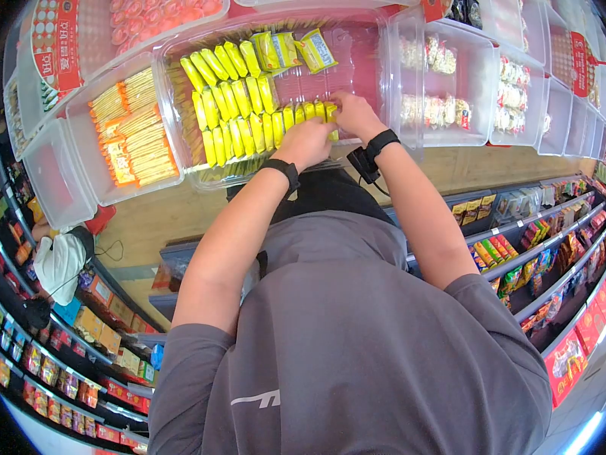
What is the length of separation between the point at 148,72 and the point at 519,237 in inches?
109.96

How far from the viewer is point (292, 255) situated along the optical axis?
373 millimetres

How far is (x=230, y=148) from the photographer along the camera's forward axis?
0.510 metres

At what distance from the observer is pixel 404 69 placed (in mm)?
416

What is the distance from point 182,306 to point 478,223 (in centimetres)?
233.3

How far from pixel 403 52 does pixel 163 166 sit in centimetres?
60.3

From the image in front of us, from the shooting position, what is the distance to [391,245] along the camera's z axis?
0.413 m

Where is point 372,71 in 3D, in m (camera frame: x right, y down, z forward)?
(0.171, -0.390, 0.473)

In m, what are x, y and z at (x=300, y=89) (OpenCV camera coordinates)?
(-0.008, -0.329, 0.491)

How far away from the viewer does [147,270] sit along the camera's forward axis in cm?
172.0

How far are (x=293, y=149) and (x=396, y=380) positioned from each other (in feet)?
1.233

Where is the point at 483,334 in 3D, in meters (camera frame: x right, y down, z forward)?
(0.183, 0.112, 0.167)

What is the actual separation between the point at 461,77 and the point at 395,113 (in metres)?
0.352

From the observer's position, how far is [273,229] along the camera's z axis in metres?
0.424

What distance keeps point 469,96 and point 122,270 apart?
2720mm

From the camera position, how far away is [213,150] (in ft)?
1.634

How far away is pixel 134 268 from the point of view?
172.8 centimetres

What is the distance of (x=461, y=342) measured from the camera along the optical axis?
16.9 cm
